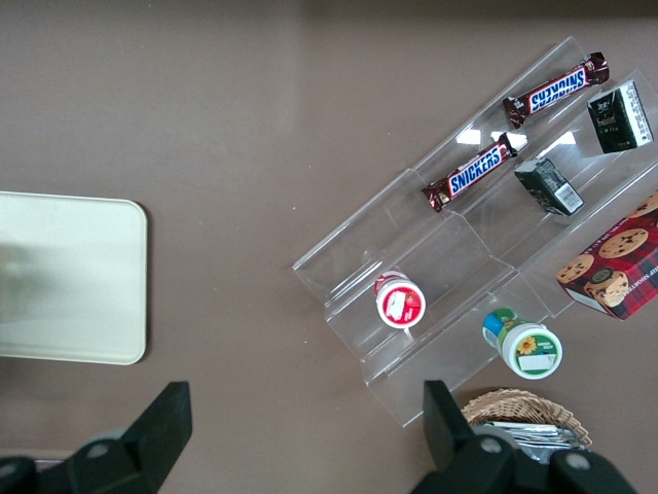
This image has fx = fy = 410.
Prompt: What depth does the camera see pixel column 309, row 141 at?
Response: 59.3 centimetres

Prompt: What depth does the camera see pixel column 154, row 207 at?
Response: 61.5 centimetres

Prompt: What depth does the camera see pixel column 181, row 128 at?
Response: 59.9 centimetres

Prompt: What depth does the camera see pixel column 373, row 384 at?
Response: 54.4 centimetres

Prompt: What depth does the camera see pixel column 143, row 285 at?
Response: 62.8 centimetres

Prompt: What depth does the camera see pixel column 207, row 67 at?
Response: 58.7 centimetres

